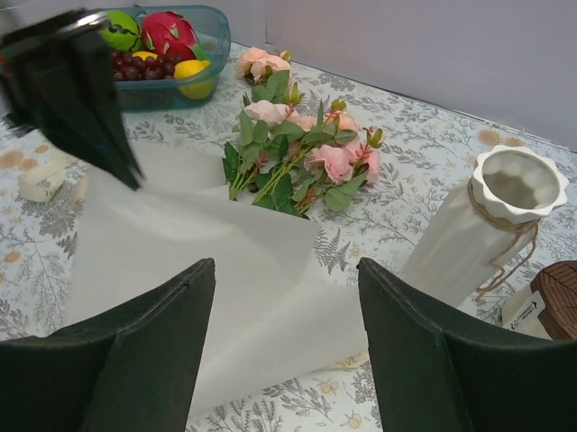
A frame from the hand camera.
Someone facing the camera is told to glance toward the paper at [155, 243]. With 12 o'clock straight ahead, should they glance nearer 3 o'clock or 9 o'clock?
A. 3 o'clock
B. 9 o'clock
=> A
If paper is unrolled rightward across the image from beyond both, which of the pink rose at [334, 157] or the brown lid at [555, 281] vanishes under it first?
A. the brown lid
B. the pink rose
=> B
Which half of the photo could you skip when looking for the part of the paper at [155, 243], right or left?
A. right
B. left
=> A
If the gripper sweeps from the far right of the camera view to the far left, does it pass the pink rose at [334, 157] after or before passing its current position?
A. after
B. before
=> B
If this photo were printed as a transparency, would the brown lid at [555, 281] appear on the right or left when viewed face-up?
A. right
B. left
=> A
